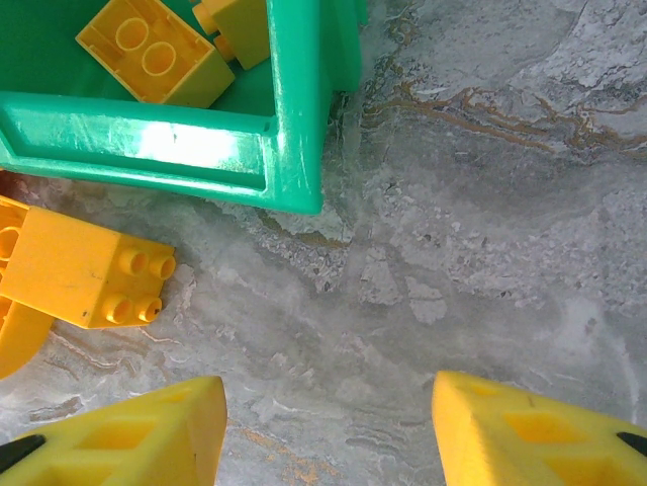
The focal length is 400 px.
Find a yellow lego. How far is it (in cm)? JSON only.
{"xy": [85, 273], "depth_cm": 12.4}
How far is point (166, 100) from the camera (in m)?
0.135
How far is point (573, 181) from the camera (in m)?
0.129
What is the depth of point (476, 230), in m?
0.133
